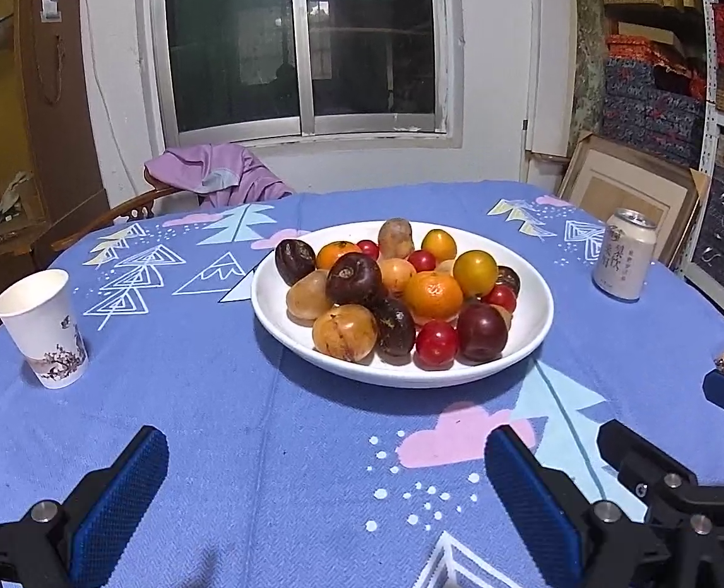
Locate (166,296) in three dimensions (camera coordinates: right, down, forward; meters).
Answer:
(-0.205, 0.001, 0.372)

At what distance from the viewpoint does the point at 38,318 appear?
21.5 cm

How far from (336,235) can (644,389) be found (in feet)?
1.11

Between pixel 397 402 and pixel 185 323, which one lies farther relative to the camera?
pixel 185 323

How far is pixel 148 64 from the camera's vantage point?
1.10 meters

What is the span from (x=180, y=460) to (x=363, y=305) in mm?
162

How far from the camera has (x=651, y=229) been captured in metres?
0.33

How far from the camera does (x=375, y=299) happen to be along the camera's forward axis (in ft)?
0.91

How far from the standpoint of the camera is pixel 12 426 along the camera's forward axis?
0.654 ft

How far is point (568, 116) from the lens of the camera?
1369 mm

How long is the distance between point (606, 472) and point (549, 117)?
1589 mm

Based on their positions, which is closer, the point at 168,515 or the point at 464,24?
the point at 168,515

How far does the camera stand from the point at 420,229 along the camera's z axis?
16.94 inches

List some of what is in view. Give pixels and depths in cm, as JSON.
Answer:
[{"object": "paper cup", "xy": [43, 327], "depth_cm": 22.0}, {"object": "white plate", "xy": [528, 310], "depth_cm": 31.8}, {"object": "orange mandarin", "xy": [434, 294], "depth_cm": 29.3}]

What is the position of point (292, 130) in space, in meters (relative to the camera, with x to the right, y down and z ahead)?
(-0.260, -0.645, 1.416)

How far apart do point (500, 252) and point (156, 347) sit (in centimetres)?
34.3

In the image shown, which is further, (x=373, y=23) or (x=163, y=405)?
(x=373, y=23)

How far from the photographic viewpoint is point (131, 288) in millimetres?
392
